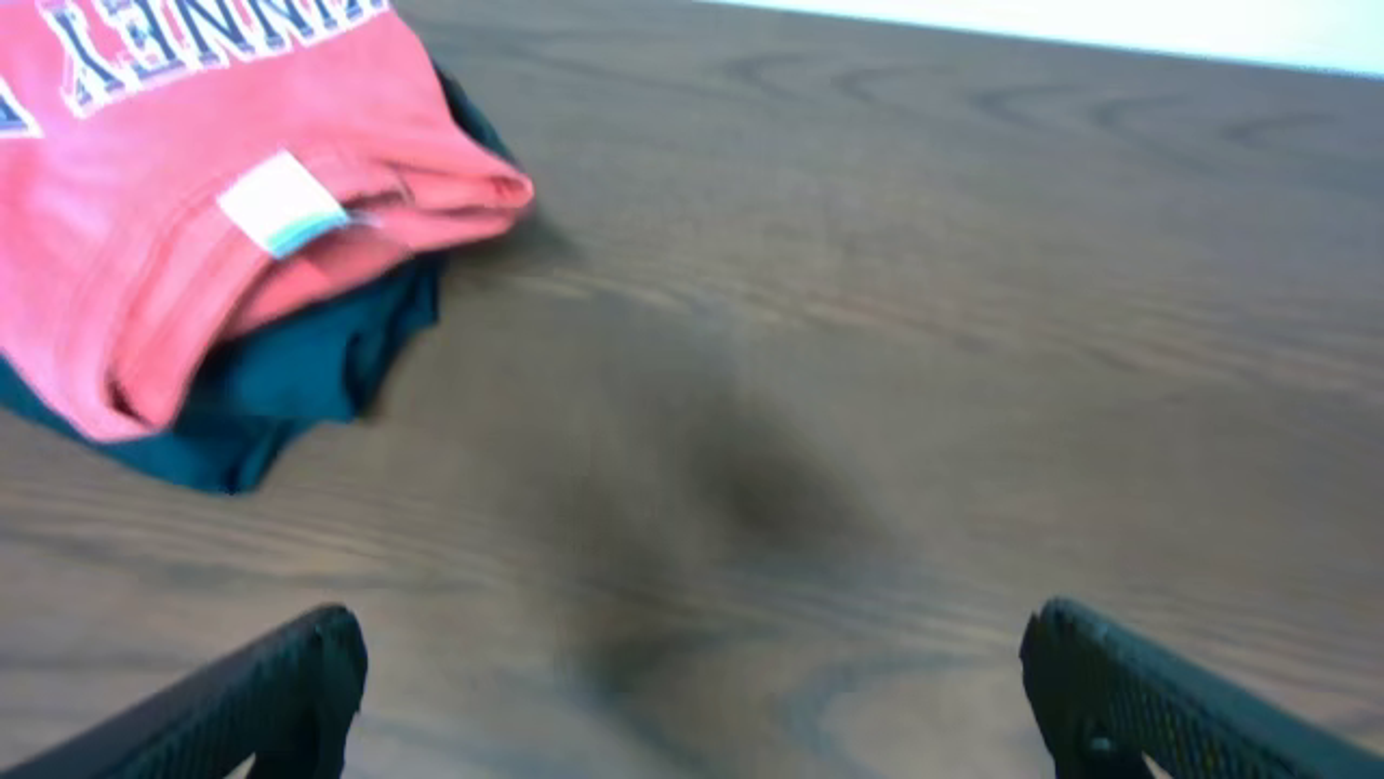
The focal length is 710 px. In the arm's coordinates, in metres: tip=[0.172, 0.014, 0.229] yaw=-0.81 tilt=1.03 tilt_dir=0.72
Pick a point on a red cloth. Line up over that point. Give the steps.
Red cloth: at (137, 280)
Going straight down, the gripper lands at: (659, 773)
Error right in the image ≈ -0.210 m
Error up in the image ≈ 0.157 m
Image right, in the arm's axes = (cos(yaw), sin(yaw)) = (cos(-0.81), sin(-0.81)) = (0.689, -0.724)
Image up, in the arm's axes = (-sin(yaw), cos(yaw)) = (0.724, 0.689)
Move = error right × image right + error up × image up = -0.210 × (0.689, -0.724) + 0.157 × (0.724, 0.689) = (-0.031, 0.260) m
Target = tip + move = (0.172, 0.014) + (-0.031, 0.260) = (0.141, 0.274) m
Length of the move = √((-0.031)² + 0.260²) = 0.262 m
Lined up to begin with (within 0.02 m)? 0.262 ≥ 0.02, so no
